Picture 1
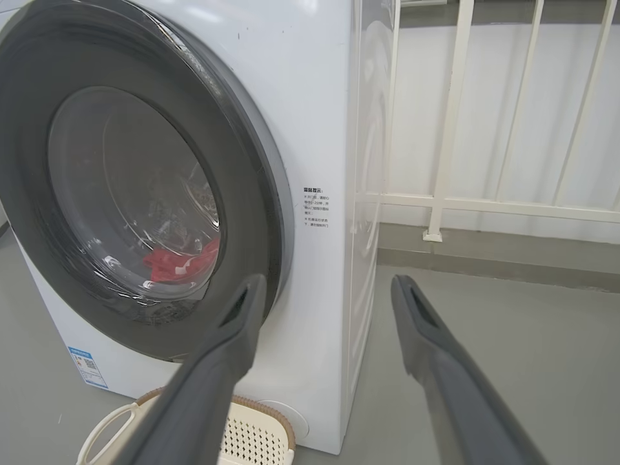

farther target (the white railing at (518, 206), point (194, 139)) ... white railing at (518, 206)
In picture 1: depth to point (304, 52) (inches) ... 12
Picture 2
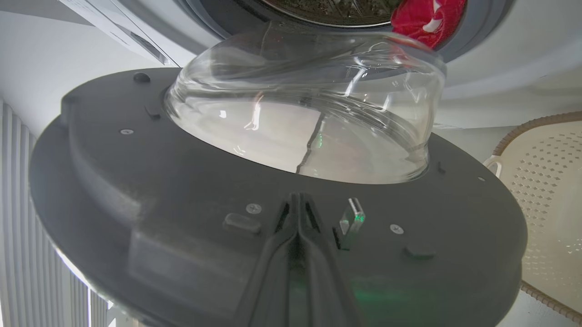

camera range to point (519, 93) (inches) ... 11
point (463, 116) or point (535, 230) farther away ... point (463, 116)
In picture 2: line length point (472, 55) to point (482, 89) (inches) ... 4
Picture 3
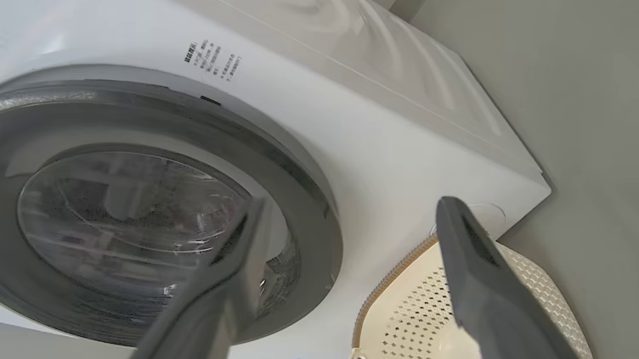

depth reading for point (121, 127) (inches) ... 16
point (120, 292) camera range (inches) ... 25
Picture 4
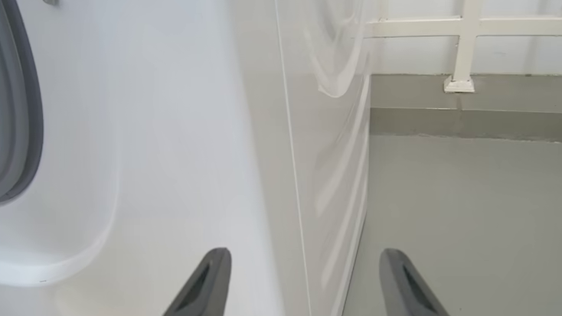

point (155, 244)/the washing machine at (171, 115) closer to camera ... washing machine at (171, 115)
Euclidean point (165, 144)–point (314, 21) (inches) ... 5
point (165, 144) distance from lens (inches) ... 8
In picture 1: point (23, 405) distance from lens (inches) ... 27
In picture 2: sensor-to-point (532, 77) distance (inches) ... 10
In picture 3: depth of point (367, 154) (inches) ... 19
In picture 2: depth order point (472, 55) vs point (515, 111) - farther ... point (515, 111)
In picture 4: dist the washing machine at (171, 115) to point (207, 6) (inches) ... 2
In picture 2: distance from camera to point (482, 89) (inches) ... 12
